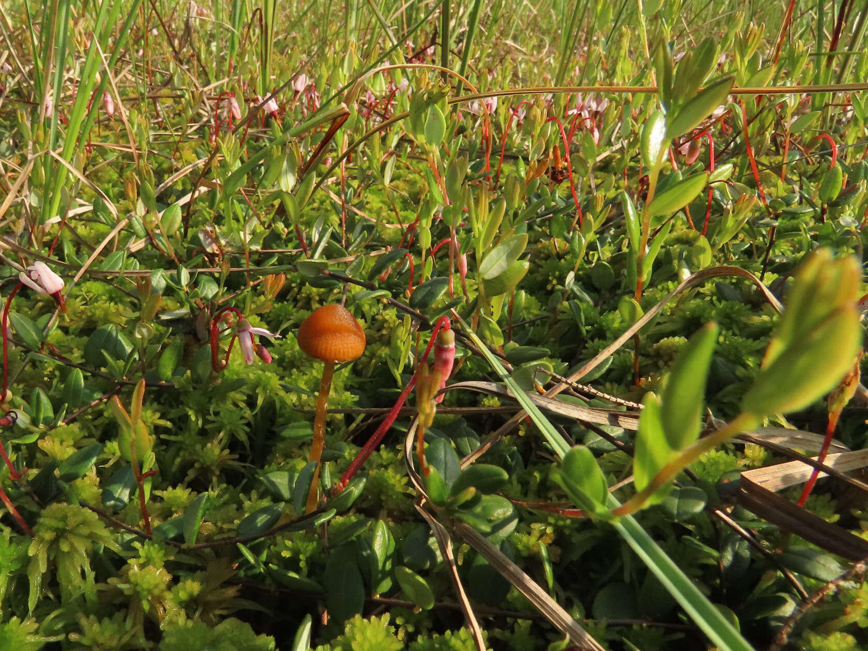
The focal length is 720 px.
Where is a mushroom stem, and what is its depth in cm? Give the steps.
Location: (318, 435)
Edge pixels: (310, 511), (327, 363)
Apparent size = √((327 − 310)² + (511 − 363)²) = 149 px
Actual size ≈ 2.3 cm
Distance from the camera = focal length × actual size / apparent size = 720 × 2.3 / 149 = 11.1 cm
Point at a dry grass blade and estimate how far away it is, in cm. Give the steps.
Location: (659, 307)
Edge pixels: (548, 392), (748, 272)
Apparent size = √((748 − 548)² + (392 − 272)²) = 233 px
Actual size ≈ 4.0 cm
Distance from the camera = focal length × actual size / apparent size = 720 × 4.0 / 233 = 12.4 cm
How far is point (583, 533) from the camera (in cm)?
11.1
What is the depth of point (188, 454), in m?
0.137
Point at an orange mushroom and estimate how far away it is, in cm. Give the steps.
Location: (329, 348)
Edge pixels: (310, 511), (335, 303)
Apparent size = √((335 − 310)² + (511 − 303)²) = 209 px
Actual size ≈ 2.9 cm
Distance from the camera = focal length × actual size / apparent size = 720 × 2.9 / 209 = 10.0 cm
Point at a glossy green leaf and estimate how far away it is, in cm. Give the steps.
Location: (687, 388)
Edge pixels: (673, 447), (709, 322)
Apparent size = √((709 − 673)² + (447 − 322)²) = 130 px
Actual size ≈ 1.0 cm
Distance from the camera = focal length × actual size / apparent size = 720 × 1.0 / 130 = 5.5 cm
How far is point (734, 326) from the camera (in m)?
0.150
